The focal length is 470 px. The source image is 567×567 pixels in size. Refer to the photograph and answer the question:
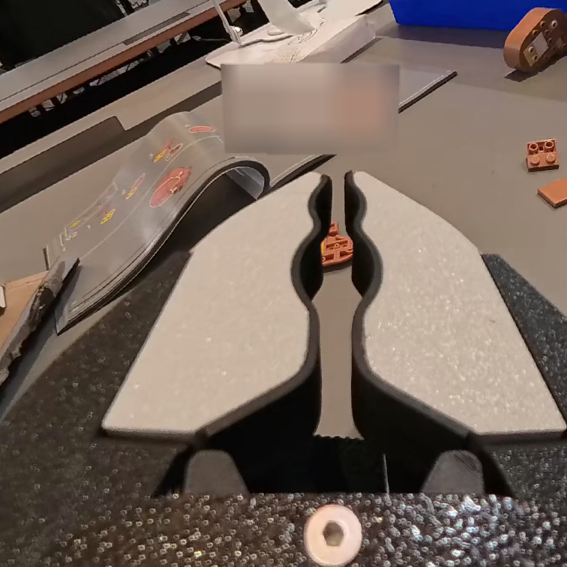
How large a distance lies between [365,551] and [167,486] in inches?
1.02

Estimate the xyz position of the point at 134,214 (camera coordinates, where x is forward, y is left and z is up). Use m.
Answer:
(0.353, 0.104, 0.054)

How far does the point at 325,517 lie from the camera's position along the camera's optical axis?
0.055 meters

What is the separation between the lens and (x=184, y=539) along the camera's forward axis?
0.055 metres

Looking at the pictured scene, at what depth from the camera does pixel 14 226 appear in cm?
46.4

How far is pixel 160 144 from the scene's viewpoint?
0.372 metres

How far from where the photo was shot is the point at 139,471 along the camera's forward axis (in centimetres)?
6.5

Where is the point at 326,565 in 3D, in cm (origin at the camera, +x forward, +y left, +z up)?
(5.5, -0.5, -2.9)

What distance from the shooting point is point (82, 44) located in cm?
199.7

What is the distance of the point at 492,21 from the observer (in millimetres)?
371

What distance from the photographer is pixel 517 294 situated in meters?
0.082

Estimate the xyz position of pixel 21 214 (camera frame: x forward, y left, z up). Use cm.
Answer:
(48.2, 24.7, 7.3)

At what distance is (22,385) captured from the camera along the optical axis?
29.4 centimetres
